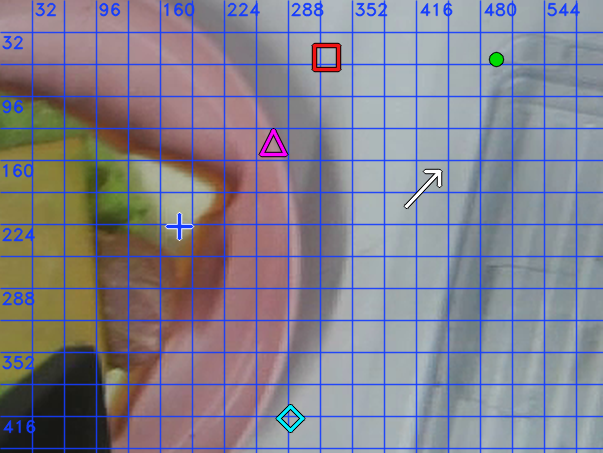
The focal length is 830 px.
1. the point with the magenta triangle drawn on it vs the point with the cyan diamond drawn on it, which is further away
The point with the cyan diamond drawn on it.
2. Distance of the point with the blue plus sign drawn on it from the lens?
Approx. 29 cm.
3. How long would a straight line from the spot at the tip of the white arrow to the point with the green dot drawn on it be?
Approx. 5 cm.
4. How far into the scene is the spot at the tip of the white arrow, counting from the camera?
Approx. 30 cm.
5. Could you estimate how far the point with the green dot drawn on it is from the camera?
Approx. 30 cm.
